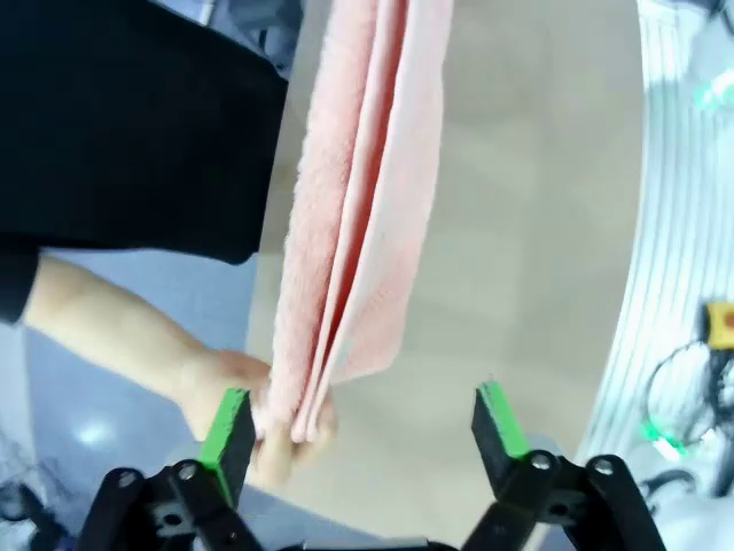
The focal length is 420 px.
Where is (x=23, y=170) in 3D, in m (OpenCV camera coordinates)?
(-0.358, -0.117, 0.318)

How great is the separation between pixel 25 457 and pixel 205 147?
12.674ft

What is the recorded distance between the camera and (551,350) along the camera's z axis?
1.866ft

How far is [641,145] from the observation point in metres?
0.505

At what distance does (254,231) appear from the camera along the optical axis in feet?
2.319

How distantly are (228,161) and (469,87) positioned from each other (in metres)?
0.388

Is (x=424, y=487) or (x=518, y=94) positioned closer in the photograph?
(x=518, y=94)

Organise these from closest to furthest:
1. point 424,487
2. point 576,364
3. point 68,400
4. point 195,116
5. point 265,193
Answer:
point 195,116
point 576,364
point 424,487
point 265,193
point 68,400

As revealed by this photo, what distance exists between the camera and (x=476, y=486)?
608 mm

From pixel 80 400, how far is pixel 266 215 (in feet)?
7.832

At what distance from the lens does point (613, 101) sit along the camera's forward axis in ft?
1.688

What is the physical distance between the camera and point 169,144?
0.474 metres

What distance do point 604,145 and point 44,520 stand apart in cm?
370.7

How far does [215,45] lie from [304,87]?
0.628 ft

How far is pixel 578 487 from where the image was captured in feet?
0.300

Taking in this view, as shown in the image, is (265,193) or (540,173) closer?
(540,173)

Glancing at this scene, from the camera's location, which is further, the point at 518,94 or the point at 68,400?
the point at 68,400

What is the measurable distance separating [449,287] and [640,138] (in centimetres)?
38.3

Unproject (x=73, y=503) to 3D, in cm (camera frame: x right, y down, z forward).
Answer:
(-220.2, 166.8, 226.0)

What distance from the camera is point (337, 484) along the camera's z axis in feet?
2.245

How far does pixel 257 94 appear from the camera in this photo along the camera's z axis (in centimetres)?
62.0

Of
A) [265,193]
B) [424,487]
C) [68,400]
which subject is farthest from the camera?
[68,400]

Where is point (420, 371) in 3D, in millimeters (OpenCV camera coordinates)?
(85, 138, 632)
